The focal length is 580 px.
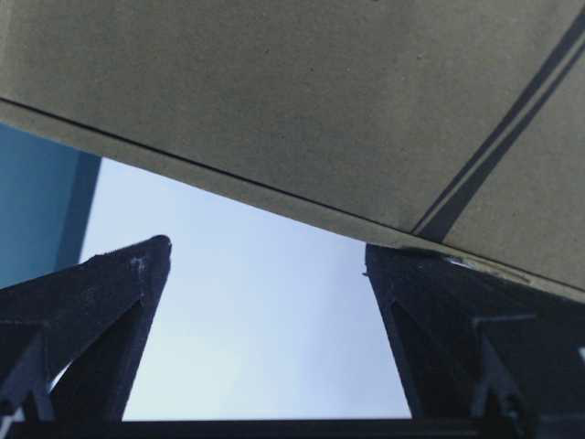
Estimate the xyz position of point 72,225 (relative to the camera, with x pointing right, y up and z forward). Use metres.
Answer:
(-0.112, -0.005, 0.310)

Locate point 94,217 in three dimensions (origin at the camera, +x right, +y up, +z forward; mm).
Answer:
(-96, -1, 298)

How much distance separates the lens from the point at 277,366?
0.28 metres

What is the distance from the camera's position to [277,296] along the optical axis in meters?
0.28

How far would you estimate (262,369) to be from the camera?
0.28 meters

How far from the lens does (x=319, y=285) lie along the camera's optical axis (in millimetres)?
276

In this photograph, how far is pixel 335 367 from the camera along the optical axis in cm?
27.7

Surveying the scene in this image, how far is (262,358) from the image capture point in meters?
0.28

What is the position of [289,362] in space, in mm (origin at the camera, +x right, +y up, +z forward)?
(4, -71, 282)

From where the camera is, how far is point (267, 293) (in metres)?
0.28

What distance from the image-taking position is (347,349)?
0.905 ft

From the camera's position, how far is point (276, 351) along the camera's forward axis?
0.28 meters
